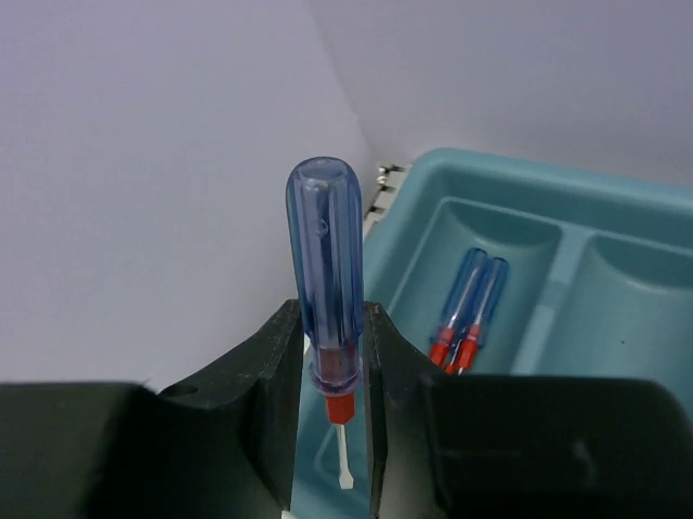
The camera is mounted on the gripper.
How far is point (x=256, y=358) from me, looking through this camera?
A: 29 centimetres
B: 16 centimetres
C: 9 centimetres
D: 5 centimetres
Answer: C
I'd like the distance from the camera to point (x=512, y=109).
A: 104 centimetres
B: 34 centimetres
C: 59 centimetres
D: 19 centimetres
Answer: B
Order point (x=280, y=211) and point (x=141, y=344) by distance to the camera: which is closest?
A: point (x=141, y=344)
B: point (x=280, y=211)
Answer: A
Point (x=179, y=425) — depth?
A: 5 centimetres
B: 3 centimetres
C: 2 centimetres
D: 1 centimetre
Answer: A
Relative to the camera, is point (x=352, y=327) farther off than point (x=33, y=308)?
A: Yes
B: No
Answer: B
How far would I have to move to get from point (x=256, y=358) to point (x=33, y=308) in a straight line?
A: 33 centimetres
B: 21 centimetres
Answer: B
